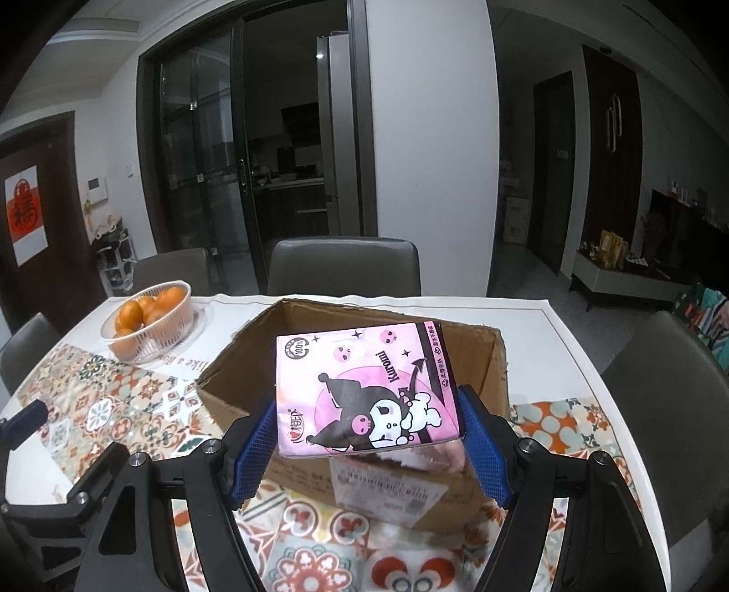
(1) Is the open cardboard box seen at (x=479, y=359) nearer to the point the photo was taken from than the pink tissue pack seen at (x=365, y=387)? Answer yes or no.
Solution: no
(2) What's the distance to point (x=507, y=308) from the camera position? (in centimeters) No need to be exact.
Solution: I'd say 54 centimeters.
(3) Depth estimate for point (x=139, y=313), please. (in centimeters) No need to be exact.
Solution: 48 centimeters.
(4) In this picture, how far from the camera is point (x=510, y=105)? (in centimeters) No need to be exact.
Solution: 238 centimeters, roughly.
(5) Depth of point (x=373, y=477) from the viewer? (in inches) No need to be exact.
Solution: Close to 6 inches.
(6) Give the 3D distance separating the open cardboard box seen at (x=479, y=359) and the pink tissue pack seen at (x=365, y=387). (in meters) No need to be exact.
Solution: That's roughly 0.18 meters.
